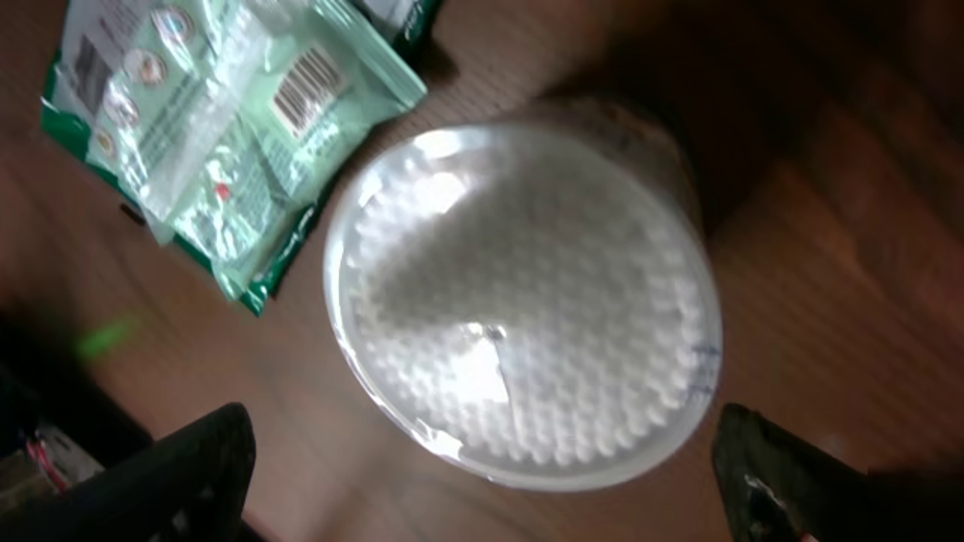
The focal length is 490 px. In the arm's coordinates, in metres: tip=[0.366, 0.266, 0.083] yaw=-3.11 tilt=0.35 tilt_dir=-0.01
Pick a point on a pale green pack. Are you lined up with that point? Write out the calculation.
Pale green pack: at (252, 91)
Spot straight below the gripper: (490, 419)
Error right in the image ≈ -0.103 m
Error up in the image ≈ 0.058 m
Image right, in the arm's axes = (cos(yaw), sin(yaw)) = (cos(-3.11), sin(-3.11)) = (-1.000, -0.032)
Image up, in the arm's axes = (-sin(yaw), cos(yaw)) = (0.032, -1.000)
Move = error right · image right + error up · image up = -0.103 · (-1.000, -0.032) + 0.058 · (0.032, -1.000) = (0.105, -0.055) m
New position = tip + move = (0.366, 0.266) + (0.105, -0.055) = (0.471, 0.211) m
Length of the move = √(0.105² + (-0.055)²) = 0.119 m
Lined up (within 0.02 m)? 0.119 ≥ 0.02, so no
